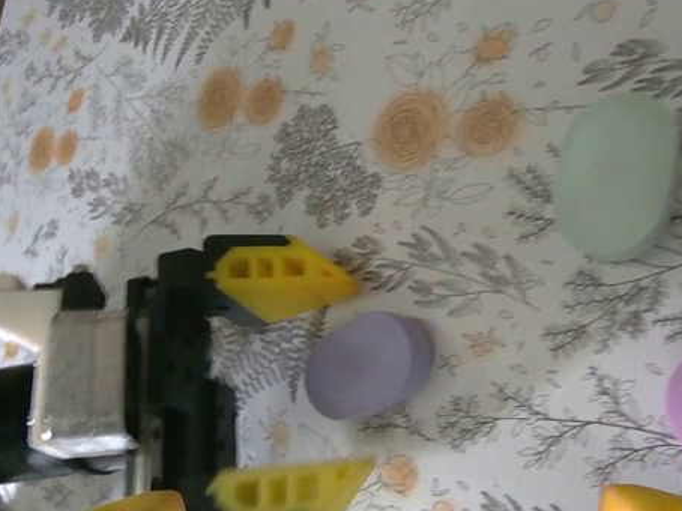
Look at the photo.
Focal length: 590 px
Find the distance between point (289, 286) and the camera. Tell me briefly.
Estimated at 10.3 inches.
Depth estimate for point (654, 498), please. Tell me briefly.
Around 3.1 inches.
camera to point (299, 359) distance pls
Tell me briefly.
Looks like 12.0 inches.
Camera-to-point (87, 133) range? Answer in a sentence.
The depth is 18.6 inches.
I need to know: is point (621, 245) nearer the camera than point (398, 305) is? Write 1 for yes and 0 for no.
1
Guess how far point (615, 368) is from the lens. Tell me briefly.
Around 8.3 inches.
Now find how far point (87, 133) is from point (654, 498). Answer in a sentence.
The distance is about 18.8 inches.
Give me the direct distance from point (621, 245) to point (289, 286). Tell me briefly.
roughly 5.4 inches
